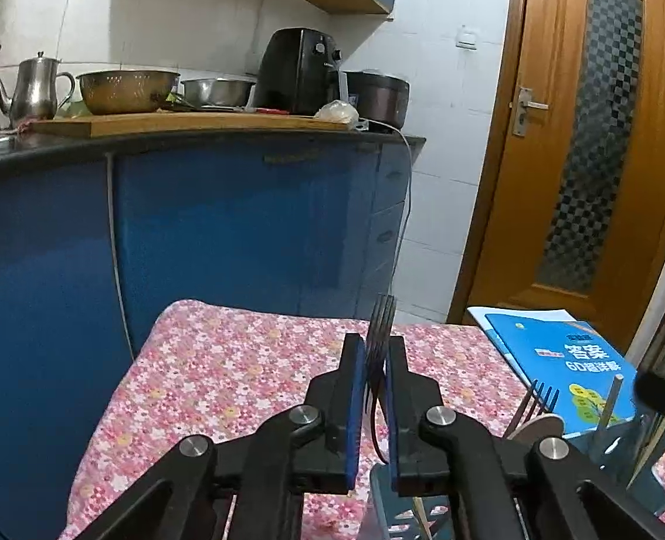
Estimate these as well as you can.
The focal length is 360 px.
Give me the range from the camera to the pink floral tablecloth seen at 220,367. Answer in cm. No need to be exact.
It's roughly 33 cm from the lens.
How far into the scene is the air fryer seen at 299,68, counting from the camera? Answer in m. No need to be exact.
Estimated at 0.90 m.
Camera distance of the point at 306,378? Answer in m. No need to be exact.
It's roughly 0.33 m from the lens.
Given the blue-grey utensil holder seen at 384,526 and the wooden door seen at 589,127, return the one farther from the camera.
The wooden door lies farther out.
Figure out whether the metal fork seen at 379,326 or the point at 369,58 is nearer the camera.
Looks like the metal fork seen at 379,326.
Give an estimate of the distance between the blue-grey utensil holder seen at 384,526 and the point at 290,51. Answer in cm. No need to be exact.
Straight line: 108 cm.
